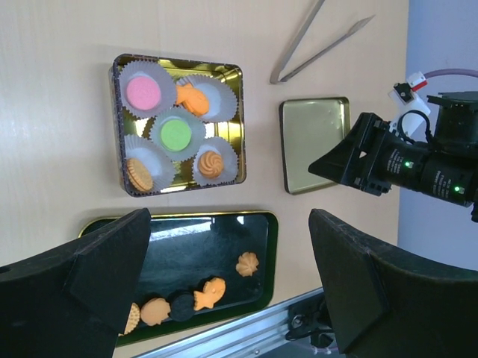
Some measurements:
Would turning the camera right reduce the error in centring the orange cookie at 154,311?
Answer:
no
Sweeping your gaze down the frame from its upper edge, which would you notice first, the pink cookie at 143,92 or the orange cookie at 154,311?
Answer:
the pink cookie
